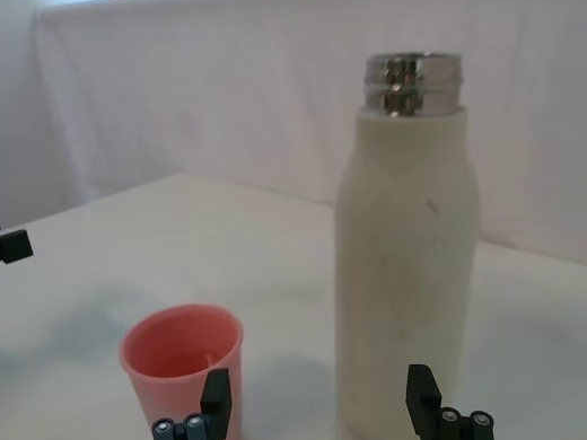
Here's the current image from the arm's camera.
How far are the spot at <306, 8> and the spot at <355, 350> from each other, in millimeters? -> Around 469 millimetres, point to point.
If you measured straight from the spot at <496, 181> to the spot at <439, 375> with a ruler, what would you get, in millimeters? -> About 332 millimetres apart.
Please tell me the depth of the spot at <26, 116> as seen from the camera. Answer in millimeters. -> The spot at <26, 116> sits about 951 millimetres away.
The spot at <53, 218> vs the spot at <355, 350>: is the first one nearer the camera? (yes/no) -> no
Of the spot at <306, 8> and the spot at <439, 375>, which one is farther from the camera? -> the spot at <306, 8>
Tell me the distance from the viewpoint to the spot at <496, 181>. Answer in millimeters. -> Around 484 millimetres.
